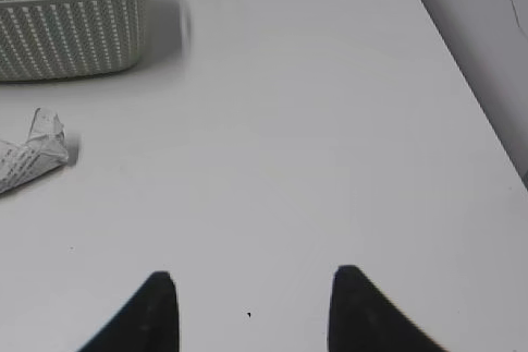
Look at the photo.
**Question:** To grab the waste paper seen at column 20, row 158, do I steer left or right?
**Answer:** left

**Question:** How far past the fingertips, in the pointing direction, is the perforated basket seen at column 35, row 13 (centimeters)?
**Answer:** 35.9

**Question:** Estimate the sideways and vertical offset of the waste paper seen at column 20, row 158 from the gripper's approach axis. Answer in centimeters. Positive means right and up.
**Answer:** (-17.7, -7.0)

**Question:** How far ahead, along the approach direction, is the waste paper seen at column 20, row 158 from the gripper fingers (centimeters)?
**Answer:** 29.6

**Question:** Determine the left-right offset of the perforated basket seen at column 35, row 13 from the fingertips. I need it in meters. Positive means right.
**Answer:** -0.170

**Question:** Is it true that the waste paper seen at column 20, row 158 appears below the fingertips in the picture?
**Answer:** no

